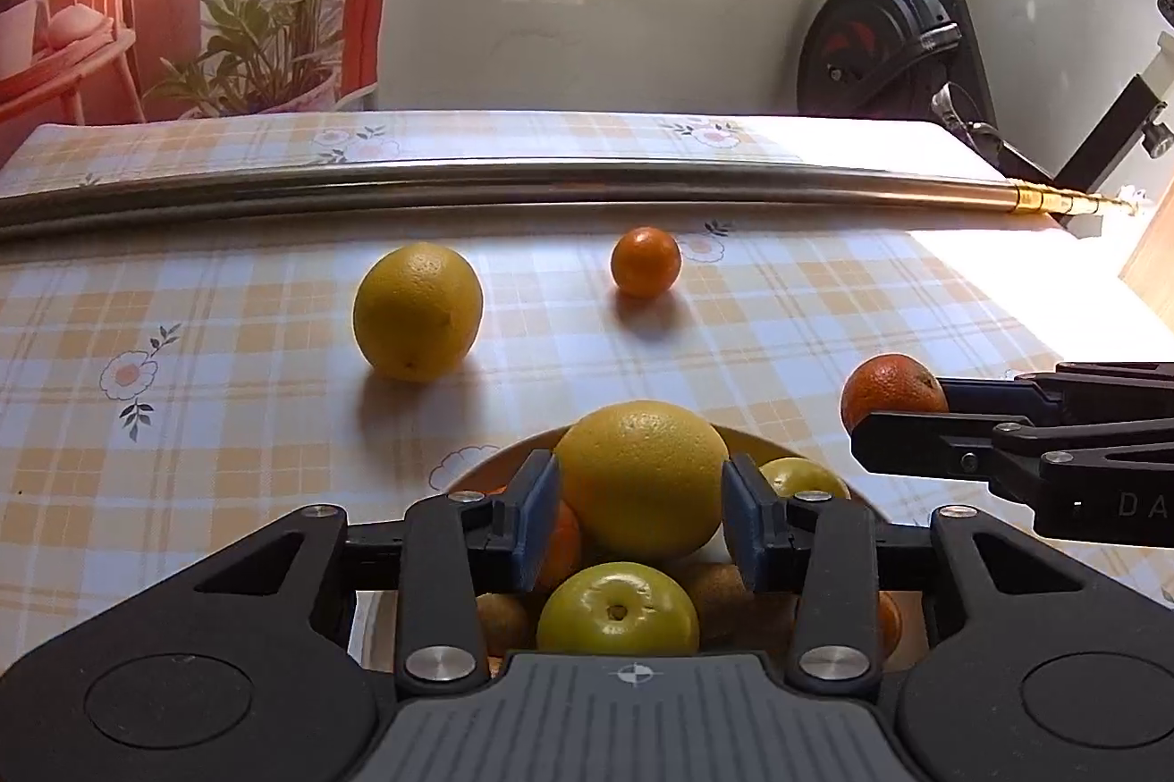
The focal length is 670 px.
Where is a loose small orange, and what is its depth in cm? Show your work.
Location: (644, 262)
Opposite edges: (646, 226), (646, 301)
Apparent span = 301 - 226 = 75 px
Physical span ≈ 3.9 cm
Distance = focal length * physical span / apparent span = 670 * 3.9 / 75 = 34.8 cm
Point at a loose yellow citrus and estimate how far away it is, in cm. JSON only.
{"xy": [416, 313], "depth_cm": 25.2}
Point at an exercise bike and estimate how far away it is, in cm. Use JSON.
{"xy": [917, 45], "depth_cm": 112.8}
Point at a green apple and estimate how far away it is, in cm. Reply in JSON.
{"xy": [619, 606], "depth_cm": 17.5}
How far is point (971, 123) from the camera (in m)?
0.847
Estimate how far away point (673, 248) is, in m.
0.344
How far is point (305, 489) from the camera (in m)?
0.230
